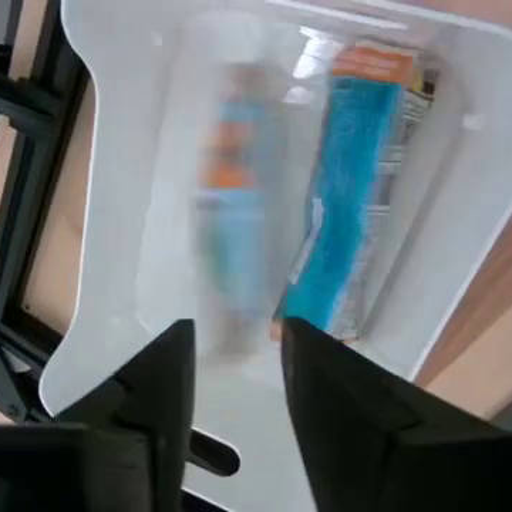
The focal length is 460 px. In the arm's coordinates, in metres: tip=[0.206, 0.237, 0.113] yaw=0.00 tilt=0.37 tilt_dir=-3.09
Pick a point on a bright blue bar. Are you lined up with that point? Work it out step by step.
Bright blue bar: pixel (353, 214)
Spot straight below the gripper: (310, 222)
Error right in the picture: about 0.018 m
Error up in the picture: about 0.006 m
Picture right, in the arm's axes = (cos(yaw), sin(yaw)) = (cos(0.00), sin(0.00)) = (1.000, 0.000)
Picture up, in the arm's axes = (-sin(yaw), cos(yaw)) = (0.000, 1.000)
Move = error right * picture right + error up * picture up = 0.018 * (1.000, 0.000) + 0.006 * (0.000, 1.000) = (0.018, 0.006) m
Target = tip + move = (0.206, 0.237) + (0.018, 0.006) = (0.224, 0.243) m
Distance to move = sqrt(0.018^2 + 0.006^2) = 0.019 m
Lined up (within 0.02 m)? 0.019 < 0.02, so yes
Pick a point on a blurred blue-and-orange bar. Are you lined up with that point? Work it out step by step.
Blurred blue-and-orange bar: pixel (232, 214)
Spot straight below the gripper: (310, 222)
Error right in the picture: about -0.037 m
Error up in the picture: about -0.002 m
Picture right, in the arm's axes = (cos(yaw), sin(yaw)) = (cos(0.00), sin(0.00)) = (1.000, 0.000)
Picture up, in the arm's axes = (-sin(yaw), cos(yaw)) = (0.000, 1.000)
Move = error right * picture right + error up * picture up = -0.037 * (1.000, 0.000) + (-0.002) * (0.000, 1.000) = (-0.037, -0.002) m
Target = tip + move = (0.206, 0.237) + (-0.037, -0.002) = (0.169, 0.235) m
Distance to move = sqrt((-0.037)^2 + (-0.002)^2) = 0.037 m
Lined up (within 0.02 m)? 0.037 >= 0.02, so no
